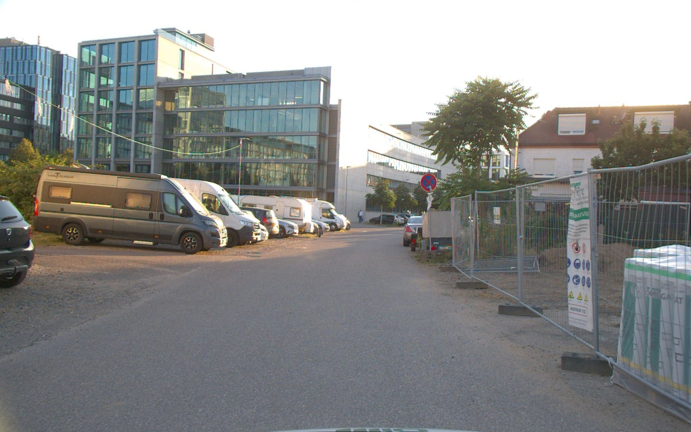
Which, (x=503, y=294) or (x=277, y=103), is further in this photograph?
(x=277, y=103)

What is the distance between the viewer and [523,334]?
7695mm

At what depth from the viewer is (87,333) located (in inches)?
283

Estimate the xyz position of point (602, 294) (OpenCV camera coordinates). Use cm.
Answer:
(255, 79, 590)

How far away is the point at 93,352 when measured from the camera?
6.23 meters

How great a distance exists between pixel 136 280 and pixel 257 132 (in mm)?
68886

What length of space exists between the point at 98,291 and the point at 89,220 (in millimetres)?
10569

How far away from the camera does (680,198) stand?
66.2ft

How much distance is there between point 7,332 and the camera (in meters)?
6.92

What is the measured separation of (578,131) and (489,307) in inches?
1267

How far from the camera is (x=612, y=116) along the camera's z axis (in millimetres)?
39480

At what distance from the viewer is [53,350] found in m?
6.29

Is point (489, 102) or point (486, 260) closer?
point (486, 260)

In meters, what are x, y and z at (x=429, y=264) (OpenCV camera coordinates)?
(2.49, 1.56, 18.49)

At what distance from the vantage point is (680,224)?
20.0 m

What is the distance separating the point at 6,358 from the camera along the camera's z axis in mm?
5935

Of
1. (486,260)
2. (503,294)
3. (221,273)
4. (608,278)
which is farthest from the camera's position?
(486,260)

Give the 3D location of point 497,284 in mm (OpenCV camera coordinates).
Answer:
(3274, 1529, 12961)

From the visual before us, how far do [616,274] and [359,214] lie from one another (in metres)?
71.0

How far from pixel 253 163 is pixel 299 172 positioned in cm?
735

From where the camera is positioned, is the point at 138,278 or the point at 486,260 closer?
the point at 138,278

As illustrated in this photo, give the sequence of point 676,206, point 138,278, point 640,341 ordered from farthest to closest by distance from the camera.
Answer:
point 676,206, point 138,278, point 640,341

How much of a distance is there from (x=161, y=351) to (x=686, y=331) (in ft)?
16.5
